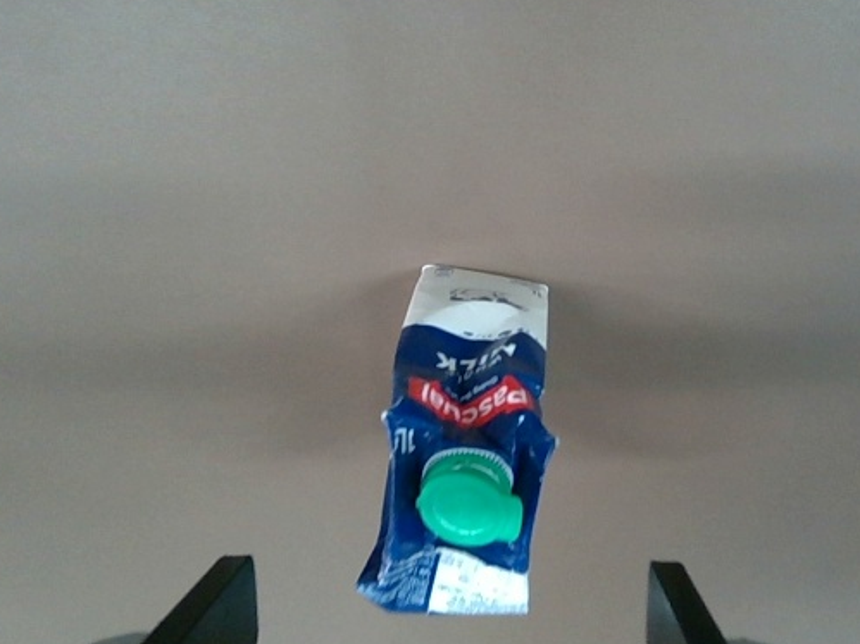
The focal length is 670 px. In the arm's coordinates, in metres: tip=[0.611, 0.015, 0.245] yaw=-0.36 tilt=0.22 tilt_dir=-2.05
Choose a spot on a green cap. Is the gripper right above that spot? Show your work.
Green cap: pixel (469, 505)
Spot straight below the gripper: (471, 461)
Gap right in the image ≈ 0.000 m
Gap up in the image ≈ -0.013 m
Image right, in the arm's axes = (cos(yaw), sin(yaw)) = (cos(-0.36), sin(-0.36)) = (0.936, -0.352)
Image up, in the arm's axes = (-sin(yaw), cos(yaw)) = (0.352, 0.936)
Move = gap right * image right + gap up * image up = 0.000 * (0.936, -0.352) + (-0.013) * (0.352, 0.936) = (-0.005, -0.012) m
Goal = tip + move = (0.611, 0.015) + (-0.005, -0.012) = (0.606, 0.003) m
Length of the move = sqrt((-0.005)^2 + (-0.012)^2) = 0.013 m
Lined up (within 0.02 m)? 0.013 < 0.02, so yes
